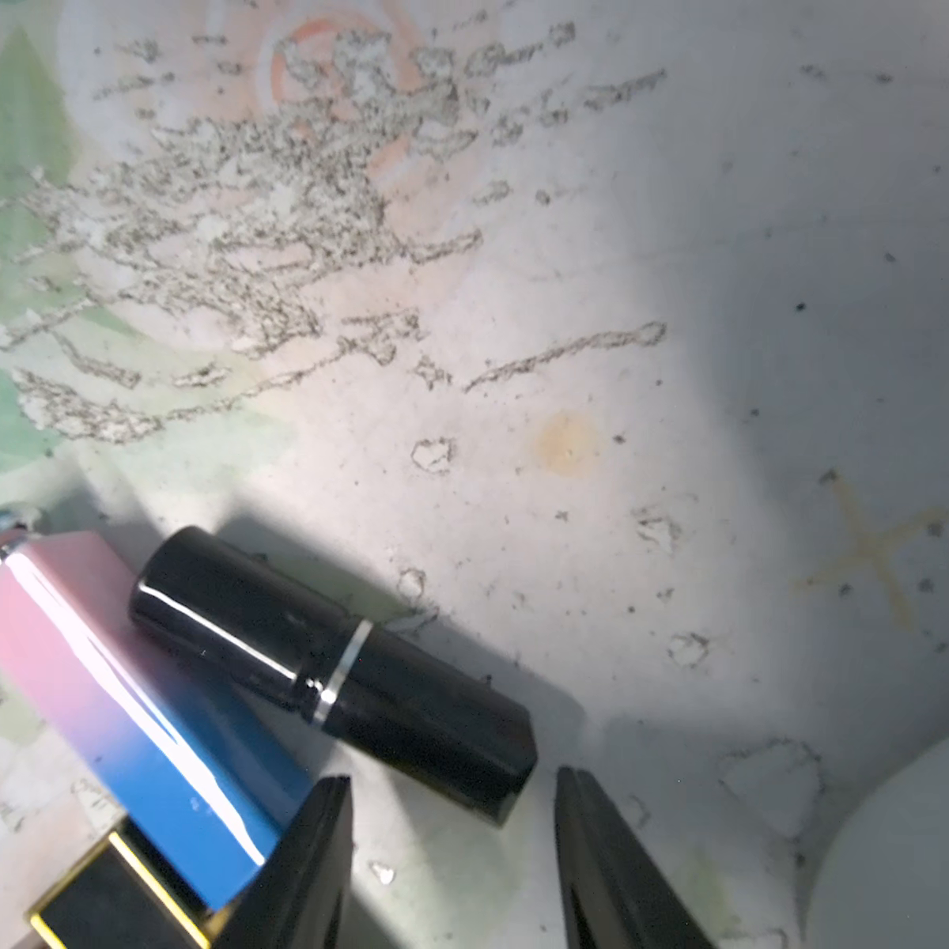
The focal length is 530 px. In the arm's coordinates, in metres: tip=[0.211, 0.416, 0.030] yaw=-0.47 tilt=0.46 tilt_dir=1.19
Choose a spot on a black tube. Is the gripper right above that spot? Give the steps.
Black tube: pixel (220, 607)
Spot straight below the gripper: (442, 792)
Gap right in the image ~ -0.040 m
Gap up in the image ~ 0.030 m
Image right, in the arm's axes = (cos(yaw), sin(yaw)) = (cos(-0.47), sin(-0.47)) = (0.892, -0.453)
Image up, in the arm's axes = (-sin(yaw), cos(yaw)) = (0.453, 0.892)
Move = gap right * image right + gap up * image up = -0.040 * (0.892, -0.453) + 0.030 * (0.453, 0.892) = (-0.022, 0.045) m
Target = tip + move = (0.211, 0.416) + (-0.022, 0.045) = (0.189, 0.461) m
Length of the move = sqrt((-0.022)**2 + 0.045**2) = 0.050 m
Lined up (within 0.02 m)? 0.050 >= 0.02, so no
